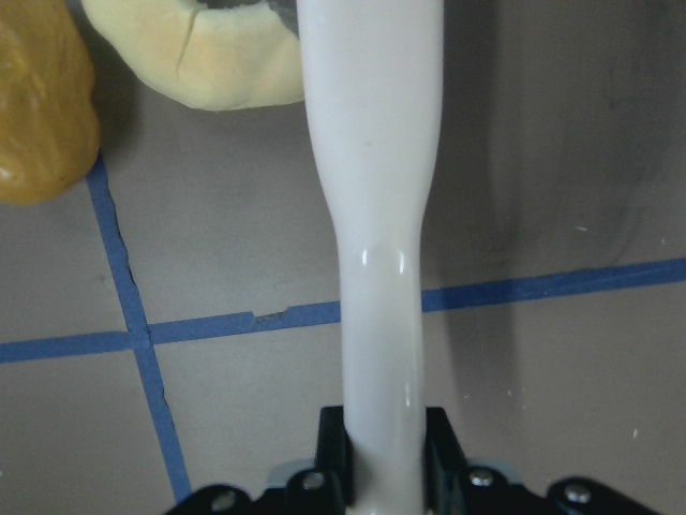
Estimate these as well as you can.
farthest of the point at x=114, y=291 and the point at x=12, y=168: the point at x=114, y=291
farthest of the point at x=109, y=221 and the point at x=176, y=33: the point at x=109, y=221
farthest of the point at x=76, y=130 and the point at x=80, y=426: the point at x=80, y=426
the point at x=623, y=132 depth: 7.4in
